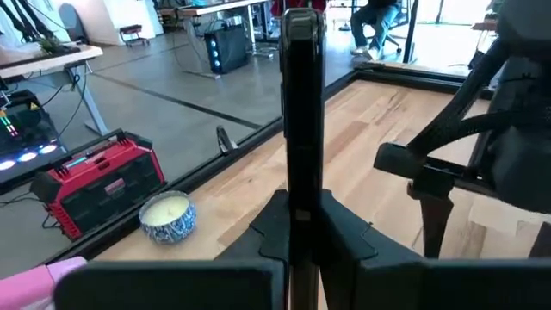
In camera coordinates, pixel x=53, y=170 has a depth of 51.2 in.
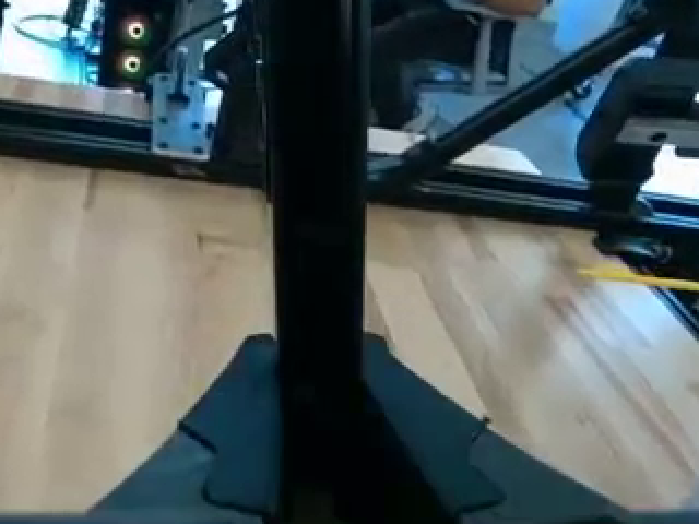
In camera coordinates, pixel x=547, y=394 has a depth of 19.9 in.
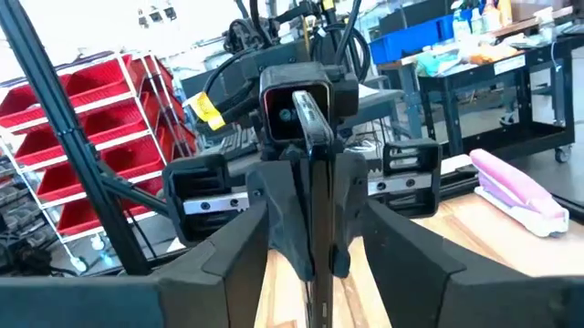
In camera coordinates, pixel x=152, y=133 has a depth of 105.7 in.
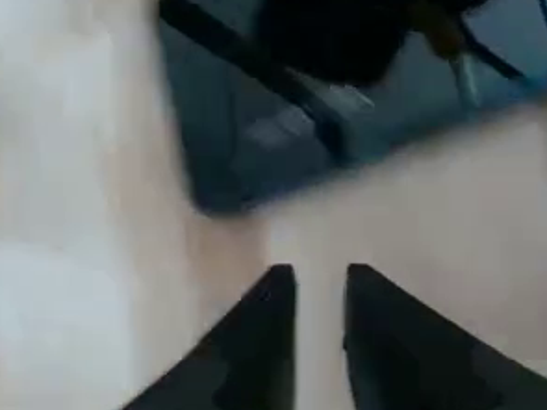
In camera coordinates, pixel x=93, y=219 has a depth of 7.3 in.
